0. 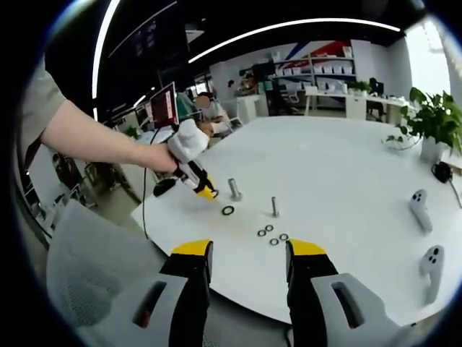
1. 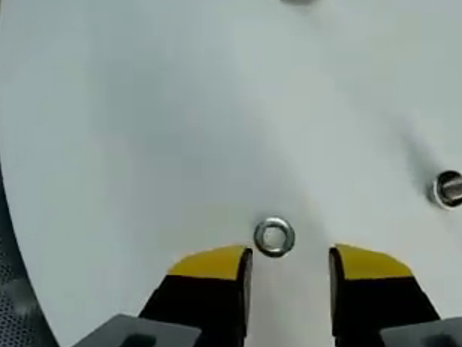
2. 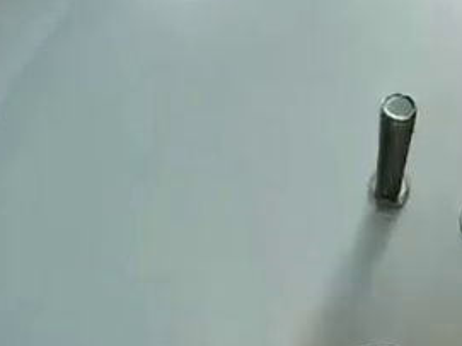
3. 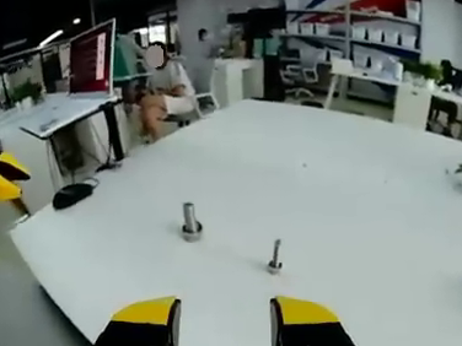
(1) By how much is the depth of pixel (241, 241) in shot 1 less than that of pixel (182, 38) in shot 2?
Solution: 0.065 metres.
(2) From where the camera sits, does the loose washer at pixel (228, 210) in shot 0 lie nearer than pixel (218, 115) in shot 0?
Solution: Yes.
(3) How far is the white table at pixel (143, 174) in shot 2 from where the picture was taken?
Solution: 0.180 metres.
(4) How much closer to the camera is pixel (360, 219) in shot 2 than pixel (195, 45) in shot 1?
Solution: 0.044 metres.
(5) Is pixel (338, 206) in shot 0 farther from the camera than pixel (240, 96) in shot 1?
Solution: Yes.
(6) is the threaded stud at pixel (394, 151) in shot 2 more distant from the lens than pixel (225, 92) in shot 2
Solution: No.
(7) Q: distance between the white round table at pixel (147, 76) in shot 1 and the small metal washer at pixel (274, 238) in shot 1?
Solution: 0.114 metres.
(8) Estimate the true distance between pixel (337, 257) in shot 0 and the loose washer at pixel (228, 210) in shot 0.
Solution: 0.291 metres.
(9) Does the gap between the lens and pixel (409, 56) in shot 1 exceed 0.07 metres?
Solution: Yes.
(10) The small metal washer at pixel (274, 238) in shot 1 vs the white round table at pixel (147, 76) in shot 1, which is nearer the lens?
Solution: The small metal washer.
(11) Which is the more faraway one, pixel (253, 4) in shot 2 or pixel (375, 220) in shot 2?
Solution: Pixel (253, 4) in shot 2.
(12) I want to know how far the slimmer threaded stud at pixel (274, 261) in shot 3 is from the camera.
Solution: 0.348 metres.
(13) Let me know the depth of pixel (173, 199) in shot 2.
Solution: 0.166 metres.
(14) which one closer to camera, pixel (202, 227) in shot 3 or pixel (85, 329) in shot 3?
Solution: Pixel (85, 329) in shot 3.
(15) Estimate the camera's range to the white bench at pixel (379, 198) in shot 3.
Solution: 0.499 metres.
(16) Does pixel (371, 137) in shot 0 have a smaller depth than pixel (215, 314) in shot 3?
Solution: No.
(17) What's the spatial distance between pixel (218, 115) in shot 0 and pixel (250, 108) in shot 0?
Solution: 1.509 metres.
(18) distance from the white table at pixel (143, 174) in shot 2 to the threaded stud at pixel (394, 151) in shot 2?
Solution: 0.124 metres.
